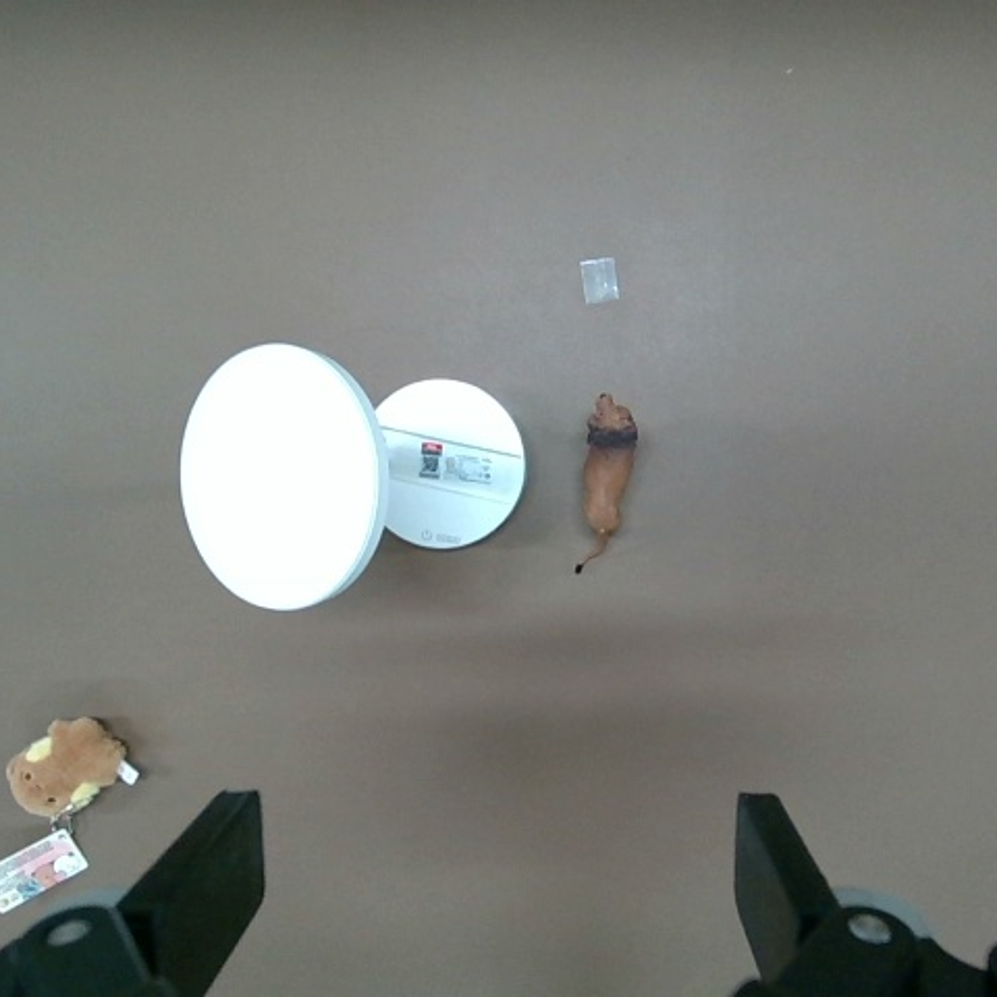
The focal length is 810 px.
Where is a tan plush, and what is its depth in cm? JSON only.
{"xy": [59, 773], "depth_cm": 58.3}
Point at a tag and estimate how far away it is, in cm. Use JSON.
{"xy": [28, 873], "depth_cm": 62.0}
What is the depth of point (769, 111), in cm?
55.5
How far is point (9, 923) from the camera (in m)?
0.631
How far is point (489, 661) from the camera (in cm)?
59.7
